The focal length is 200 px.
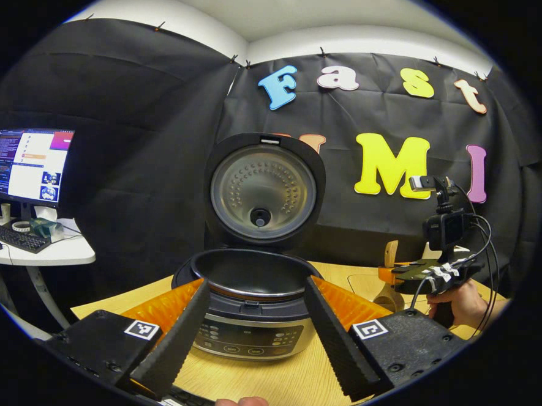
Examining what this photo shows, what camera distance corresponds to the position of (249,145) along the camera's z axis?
292 millimetres

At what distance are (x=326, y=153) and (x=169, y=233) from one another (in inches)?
33.39

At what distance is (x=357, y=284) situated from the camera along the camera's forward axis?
0.532 meters

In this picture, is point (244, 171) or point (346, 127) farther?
point (346, 127)

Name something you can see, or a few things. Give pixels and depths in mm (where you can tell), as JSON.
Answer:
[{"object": "dark inner pot", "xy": [250, 275], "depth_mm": 319}, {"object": "lit monitor", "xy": [30, 166]}, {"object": "rice cooker", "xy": [253, 308], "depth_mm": 167}, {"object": "small white side table", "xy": [32, 259]}, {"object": "keyboard", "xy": [15, 237]}]

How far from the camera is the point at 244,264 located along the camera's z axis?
327 mm

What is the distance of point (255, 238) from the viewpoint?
1.177 feet

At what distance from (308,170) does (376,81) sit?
0.864 m

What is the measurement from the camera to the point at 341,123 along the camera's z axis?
0.775m

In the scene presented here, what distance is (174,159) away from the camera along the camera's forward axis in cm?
84.5

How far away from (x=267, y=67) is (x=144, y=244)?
1396mm

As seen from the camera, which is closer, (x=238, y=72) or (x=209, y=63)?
(x=209, y=63)

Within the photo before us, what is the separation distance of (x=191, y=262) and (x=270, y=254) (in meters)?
0.156

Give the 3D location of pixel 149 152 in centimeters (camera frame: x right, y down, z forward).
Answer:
(-55.5, -26.4, 74.0)

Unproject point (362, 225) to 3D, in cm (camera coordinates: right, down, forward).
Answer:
(36.1, 10.0, 69.9)

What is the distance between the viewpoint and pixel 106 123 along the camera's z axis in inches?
20.78

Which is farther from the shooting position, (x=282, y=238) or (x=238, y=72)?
(x=238, y=72)

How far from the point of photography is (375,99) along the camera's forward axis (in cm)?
68.6
